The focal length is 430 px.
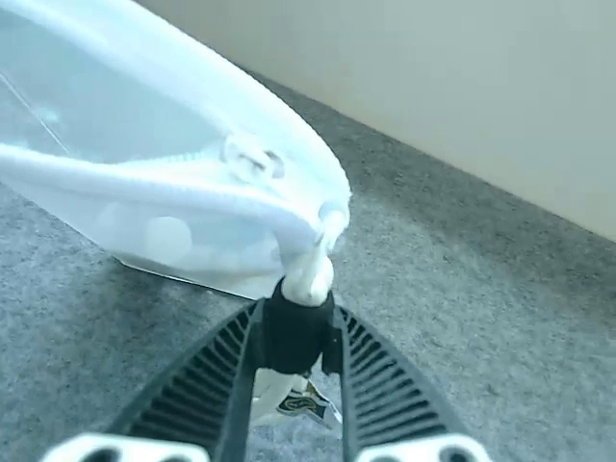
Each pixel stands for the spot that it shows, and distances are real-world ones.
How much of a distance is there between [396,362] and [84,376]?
0.190m

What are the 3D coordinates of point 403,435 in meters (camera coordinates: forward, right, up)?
(0.079, 0.015, -0.037)

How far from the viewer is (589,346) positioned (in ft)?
0.935

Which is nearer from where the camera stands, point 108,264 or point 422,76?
point 108,264

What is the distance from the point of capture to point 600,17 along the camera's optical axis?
12.06 inches

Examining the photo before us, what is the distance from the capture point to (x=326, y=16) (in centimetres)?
42.8

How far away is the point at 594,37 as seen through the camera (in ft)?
1.032

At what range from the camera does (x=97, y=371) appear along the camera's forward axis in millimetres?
226

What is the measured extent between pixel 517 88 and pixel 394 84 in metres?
0.114

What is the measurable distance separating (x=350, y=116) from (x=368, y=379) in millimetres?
413

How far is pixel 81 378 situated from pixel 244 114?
18.4 cm

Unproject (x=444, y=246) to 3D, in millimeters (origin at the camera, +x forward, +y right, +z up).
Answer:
(338, 97, -12)

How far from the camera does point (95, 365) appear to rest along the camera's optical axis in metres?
0.228

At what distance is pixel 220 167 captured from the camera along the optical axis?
110 mm

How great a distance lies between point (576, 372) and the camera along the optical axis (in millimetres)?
269

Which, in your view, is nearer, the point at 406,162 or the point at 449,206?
the point at 449,206

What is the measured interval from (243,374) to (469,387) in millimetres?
193

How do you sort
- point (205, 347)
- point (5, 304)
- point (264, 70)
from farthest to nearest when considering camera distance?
point (264, 70)
point (5, 304)
point (205, 347)

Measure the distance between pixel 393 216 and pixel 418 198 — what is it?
3.8 cm

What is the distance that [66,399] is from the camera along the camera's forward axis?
213 mm

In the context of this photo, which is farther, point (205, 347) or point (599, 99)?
point (599, 99)

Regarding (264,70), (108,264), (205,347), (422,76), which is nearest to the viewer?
(205,347)

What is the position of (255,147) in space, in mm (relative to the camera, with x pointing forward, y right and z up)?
(110, -16, 21)
